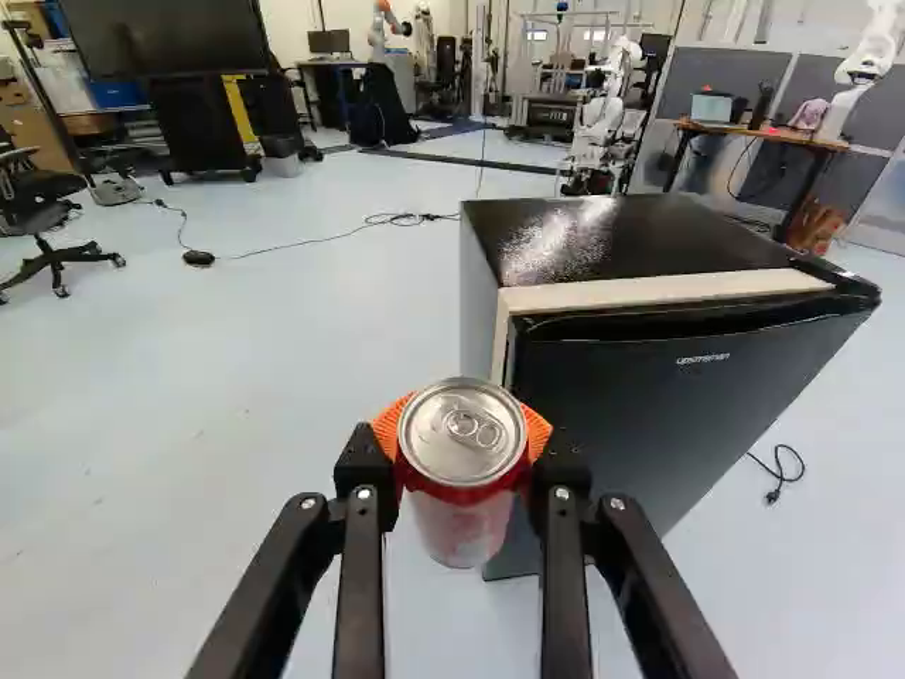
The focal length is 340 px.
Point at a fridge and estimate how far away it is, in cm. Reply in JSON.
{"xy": [652, 324], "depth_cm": 38.9}
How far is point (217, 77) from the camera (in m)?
3.022
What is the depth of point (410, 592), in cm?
84.4
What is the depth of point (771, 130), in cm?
232.1
